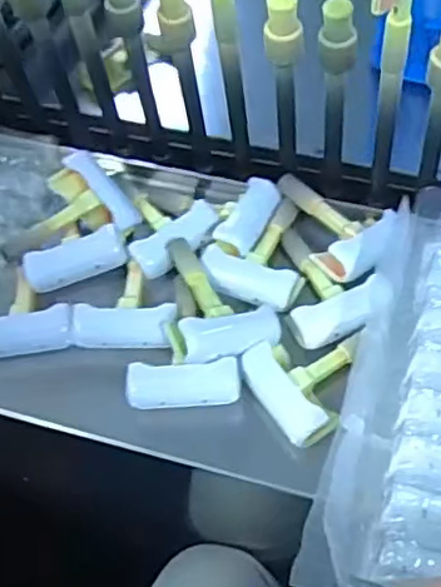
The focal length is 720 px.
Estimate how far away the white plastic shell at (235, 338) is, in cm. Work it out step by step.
Edge pixels: (183, 342), (281, 326)
Real size ≈ 6.9 cm
Apparent size = √((281 - 183)² + (342 - 326)²) = 99 px
Depth = focal length · real size / apparent size = 720 · 6.9 / 99 = 50.2 cm
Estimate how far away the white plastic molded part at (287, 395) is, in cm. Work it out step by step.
Edge pixels: (245, 351), (319, 439)
Real size ≈ 7.8 cm
Apparent size = √((319 - 245)² + (439 - 351)²) = 115 px
Depth = focal length · real size / apparent size = 720 · 7.8 / 115 = 48.8 cm
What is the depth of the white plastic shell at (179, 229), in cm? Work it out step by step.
Edge pixels: (137, 265), (217, 213)
Real size ≈ 7.5 cm
Apparent size = √((217 - 137)² + (265 - 213)²) = 95 px
Depth = focal length · real size / apparent size = 720 · 7.5 / 95 = 56.8 cm
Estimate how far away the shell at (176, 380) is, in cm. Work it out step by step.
Edge pixels: (125, 387), (241, 380)
Real size ≈ 8.0 cm
Apparent size = √((241 - 125)² + (387 - 380)²) = 116 px
Depth = focal length · real size / apparent size = 720 · 8.0 / 116 = 49.7 cm
